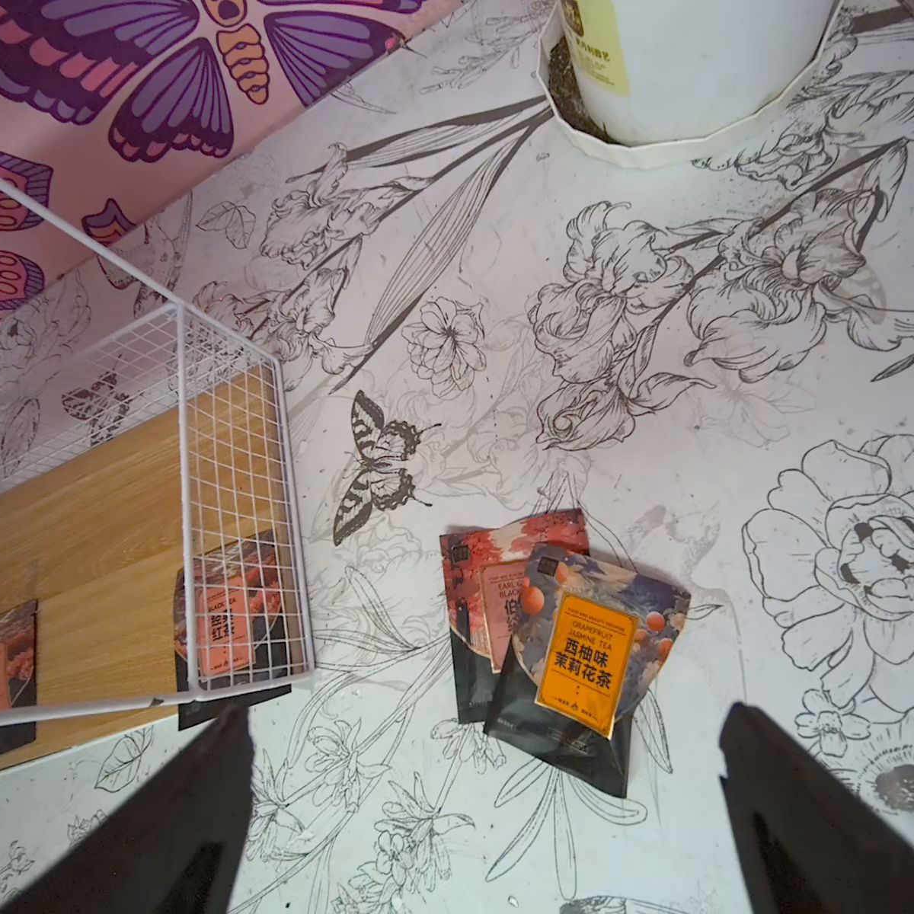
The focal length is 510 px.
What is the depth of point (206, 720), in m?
0.300
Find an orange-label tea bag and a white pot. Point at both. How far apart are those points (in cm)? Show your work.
Orange-label tea bag: at (593, 630), depth ~ 24.4 cm
White pot: at (679, 65), depth ~ 24.4 cm
Gap across the image ~ 25.4 cm
Depth gap = 24.4 - 24.4 = 0.0 cm
Distance = sqrt(gap across the image**2 + depth gap**2) = sqrt(25.4**2 + 0.0**2) = 25.4 cm
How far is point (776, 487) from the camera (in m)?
0.241
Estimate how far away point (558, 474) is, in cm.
27.8
